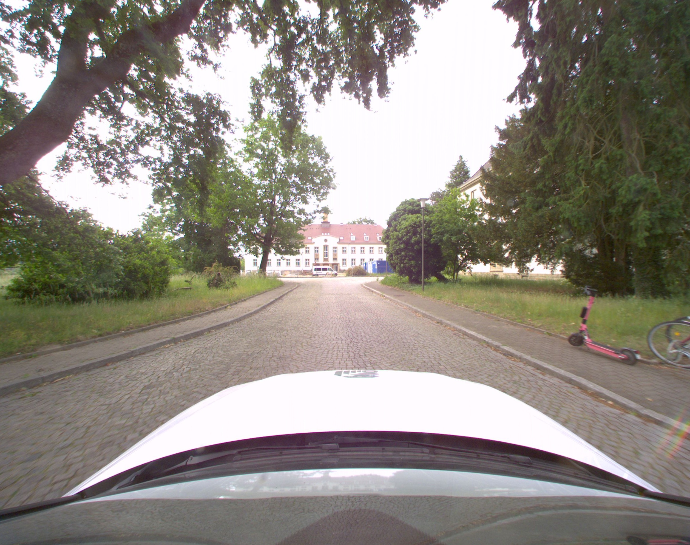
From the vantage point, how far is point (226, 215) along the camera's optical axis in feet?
84.2

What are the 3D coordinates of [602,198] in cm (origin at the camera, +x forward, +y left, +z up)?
(833, -836, 238)

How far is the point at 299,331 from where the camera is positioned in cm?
689

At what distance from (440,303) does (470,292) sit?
85.8 inches

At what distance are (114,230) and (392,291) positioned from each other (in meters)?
16.2

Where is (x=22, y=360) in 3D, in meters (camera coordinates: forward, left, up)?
(4.83, 5.60, -1.50)

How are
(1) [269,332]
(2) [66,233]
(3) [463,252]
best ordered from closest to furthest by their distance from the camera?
(1) [269,332]
(2) [66,233]
(3) [463,252]

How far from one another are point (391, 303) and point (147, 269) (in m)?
11.6

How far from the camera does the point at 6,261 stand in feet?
22.1

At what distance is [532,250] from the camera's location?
10.5 meters

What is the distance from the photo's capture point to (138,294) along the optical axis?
489 inches

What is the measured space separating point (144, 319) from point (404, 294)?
12305 millimetres

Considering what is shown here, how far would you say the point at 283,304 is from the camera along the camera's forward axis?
41.5 ft

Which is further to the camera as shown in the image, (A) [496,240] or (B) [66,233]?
(A) [496,240]

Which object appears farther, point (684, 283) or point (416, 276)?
point (416, 276)

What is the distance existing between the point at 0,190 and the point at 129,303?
595 centimetres

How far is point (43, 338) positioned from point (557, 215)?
14.7 metres

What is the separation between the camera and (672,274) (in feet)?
24.8

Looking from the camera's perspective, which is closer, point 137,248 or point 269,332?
point 269,332

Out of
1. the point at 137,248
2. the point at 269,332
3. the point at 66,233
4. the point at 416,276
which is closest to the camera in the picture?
the point at 269,332

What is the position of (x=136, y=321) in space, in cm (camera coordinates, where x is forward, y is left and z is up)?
(782, 596, -138)

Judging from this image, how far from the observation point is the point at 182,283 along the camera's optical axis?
1899 centimetres

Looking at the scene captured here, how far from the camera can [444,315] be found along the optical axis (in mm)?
8719
